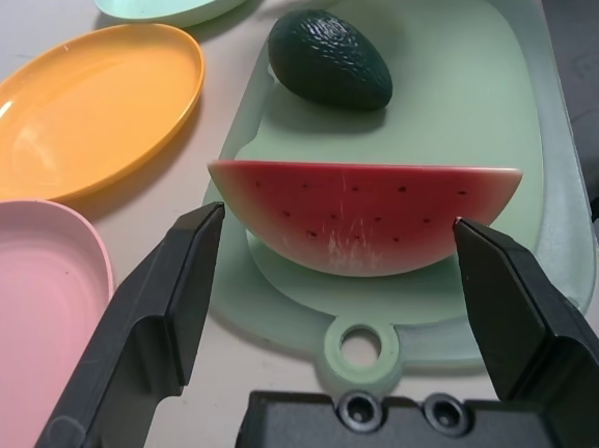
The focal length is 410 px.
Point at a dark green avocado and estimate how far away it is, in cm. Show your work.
Pixel: (322, 58)
Opposite edges: (271, 33), (392, 93)
Apparent size = √((392 − 271)² + (93 − 33)²) = 135 px
True size ≈ 9.2 cm
Distance = focal length × true size ÷ apparent size = 410 × 9.2 ÷ 135 = 27.9 cm
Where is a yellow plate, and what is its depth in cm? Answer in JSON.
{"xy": [93, 107], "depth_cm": 34.9}
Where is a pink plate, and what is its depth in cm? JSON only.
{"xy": [43, 284], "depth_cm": 24.9}
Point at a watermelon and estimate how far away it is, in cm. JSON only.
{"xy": [343, 219], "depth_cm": 18.2}
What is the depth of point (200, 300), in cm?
10.2
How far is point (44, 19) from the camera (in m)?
0.473
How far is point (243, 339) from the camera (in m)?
0.208
